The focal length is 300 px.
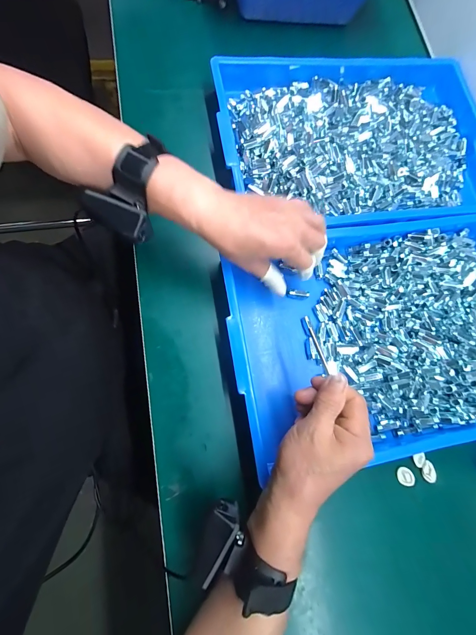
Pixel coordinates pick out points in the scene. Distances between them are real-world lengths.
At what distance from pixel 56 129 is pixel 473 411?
0.538m

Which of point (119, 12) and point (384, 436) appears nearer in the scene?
point (384, 436)

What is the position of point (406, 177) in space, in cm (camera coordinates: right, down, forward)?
(24.9, -20.7, 44.2)

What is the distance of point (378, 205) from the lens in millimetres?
426

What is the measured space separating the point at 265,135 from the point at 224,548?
488 mm

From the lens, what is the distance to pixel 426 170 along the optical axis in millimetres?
454

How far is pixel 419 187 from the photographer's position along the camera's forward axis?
447 millimetres

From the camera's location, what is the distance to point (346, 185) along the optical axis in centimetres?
40.9

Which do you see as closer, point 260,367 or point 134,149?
point 134,149

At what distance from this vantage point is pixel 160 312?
383mm

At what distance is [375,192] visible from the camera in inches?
16.67

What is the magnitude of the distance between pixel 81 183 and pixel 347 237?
32.5cm

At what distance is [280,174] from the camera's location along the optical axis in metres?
0.412

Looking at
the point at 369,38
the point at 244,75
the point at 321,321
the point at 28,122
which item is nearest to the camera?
the point at 28,122

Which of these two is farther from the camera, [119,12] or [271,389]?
[119,12]

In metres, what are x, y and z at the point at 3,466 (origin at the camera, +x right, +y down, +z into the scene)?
(-0.159, 0.101, 0.203)

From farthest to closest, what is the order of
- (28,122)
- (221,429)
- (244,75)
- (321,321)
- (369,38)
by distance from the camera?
(369,38)
(244,75)
(321,321)
(221,429)
(28,122)

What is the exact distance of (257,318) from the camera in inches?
15.48

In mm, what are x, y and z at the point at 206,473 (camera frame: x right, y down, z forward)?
(-36, 177, 338)

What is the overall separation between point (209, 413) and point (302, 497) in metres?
0.142

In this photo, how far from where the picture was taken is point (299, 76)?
18.76 inches

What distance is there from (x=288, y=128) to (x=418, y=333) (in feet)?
1.099

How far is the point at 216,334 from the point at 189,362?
5.0 cm
